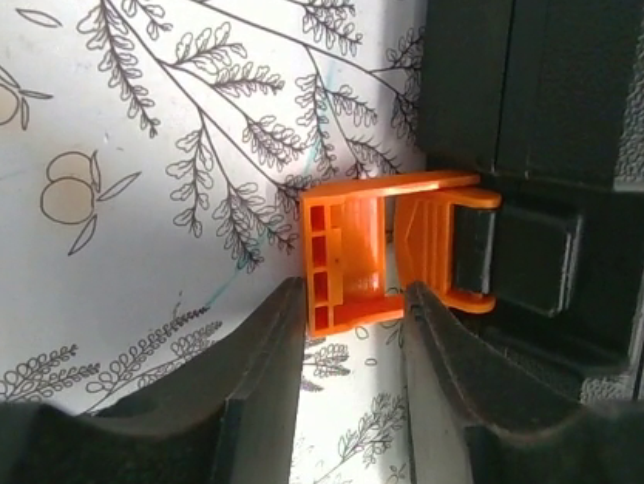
Q1. Taking point (320, 187) as the closer one, how much farther is point (386, 262)?
A1. roughly 2.6 centimetres

Q2. What's the camera-distance offset of point (637, 238) beyond point (94, 61)?
A2. roughly 2.3 centimetres

Q3. Work out how far point (584, 293) is from the camera's viewpoint.
A3. roughly 14.2 centimetres

Q4. Please give distance of point (210, 226) from point (320, 187).
A4. roughly 2.8 centimetres

Q5. How far away from the viewer does point (314, 64) sit?
A5. roughly 13.7 centimetres

Q6. Range to point (210, 226)?
A6. roughly 13.2 centimetres

